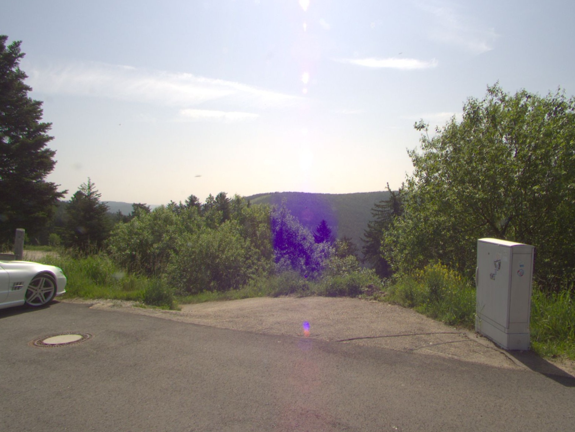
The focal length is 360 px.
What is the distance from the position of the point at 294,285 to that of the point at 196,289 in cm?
629

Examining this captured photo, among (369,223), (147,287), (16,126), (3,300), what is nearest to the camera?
(3,300)

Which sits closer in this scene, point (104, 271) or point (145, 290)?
point (145, 290)

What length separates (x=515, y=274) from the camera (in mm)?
4454

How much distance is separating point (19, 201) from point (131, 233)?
10.0m

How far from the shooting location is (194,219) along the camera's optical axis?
77.2ft

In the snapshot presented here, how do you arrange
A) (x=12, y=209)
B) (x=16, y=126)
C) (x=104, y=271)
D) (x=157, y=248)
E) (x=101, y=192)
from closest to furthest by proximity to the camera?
(x=104, y=271) < (x=12, y=209) < (x=16, y=126) < (x=157, y=248) < (x=101, y=192)

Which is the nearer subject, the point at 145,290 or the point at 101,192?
the point at 145,290

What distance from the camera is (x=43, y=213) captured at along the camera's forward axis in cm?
1766

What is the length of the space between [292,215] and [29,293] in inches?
537

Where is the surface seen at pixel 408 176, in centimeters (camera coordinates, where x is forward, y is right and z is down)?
(1246, 420, -129)

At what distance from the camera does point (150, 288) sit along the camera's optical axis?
27.3 ft

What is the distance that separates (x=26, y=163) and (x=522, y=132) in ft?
64.7

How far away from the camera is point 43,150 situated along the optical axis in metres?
19.0

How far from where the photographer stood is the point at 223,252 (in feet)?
55.8

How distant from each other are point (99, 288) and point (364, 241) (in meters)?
51.1

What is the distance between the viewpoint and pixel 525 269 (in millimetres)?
4472

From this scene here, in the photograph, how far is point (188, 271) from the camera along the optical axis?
56.5ft

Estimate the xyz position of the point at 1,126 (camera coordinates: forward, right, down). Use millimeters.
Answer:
(17736, -13399, -4045)

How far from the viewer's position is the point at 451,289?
6378mm

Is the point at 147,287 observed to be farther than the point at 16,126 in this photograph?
No

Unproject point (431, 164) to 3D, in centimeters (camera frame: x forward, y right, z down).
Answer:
(1190, 476, -162)

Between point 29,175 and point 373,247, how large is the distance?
47.1 m
